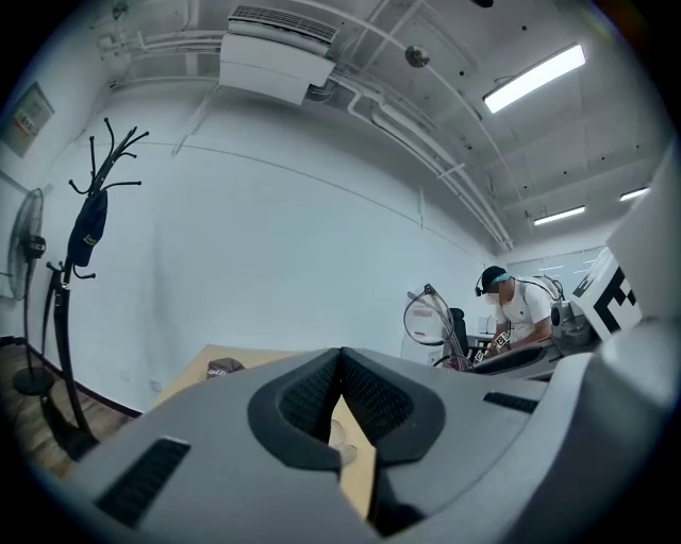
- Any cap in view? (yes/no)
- Yes.
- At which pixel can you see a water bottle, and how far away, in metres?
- This photo doesn't show any water bottle.
